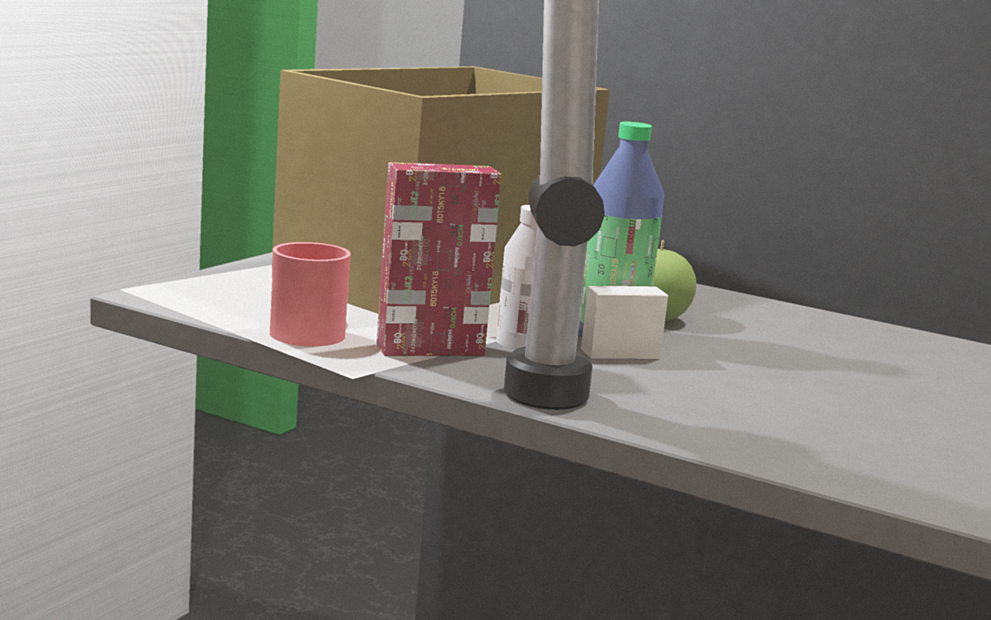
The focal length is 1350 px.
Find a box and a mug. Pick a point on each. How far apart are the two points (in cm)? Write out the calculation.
Box: at (624, 322), depth ≈ 126.1 cm
Mug: at (309, 294), depth ≈ 121.0 cm
Offset across the image ≈ 28.8 cm
Depth offset = 126.1 − 121.0 = 5.1 cm
Total distance = √(offset across the image² + depth offset²) = √(28.8² + 5.1²) = 29.2 cm
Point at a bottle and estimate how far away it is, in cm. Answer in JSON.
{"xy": [625, 218], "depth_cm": 128.0}
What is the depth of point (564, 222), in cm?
107.7
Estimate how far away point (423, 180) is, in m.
1.180
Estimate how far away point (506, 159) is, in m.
1.381
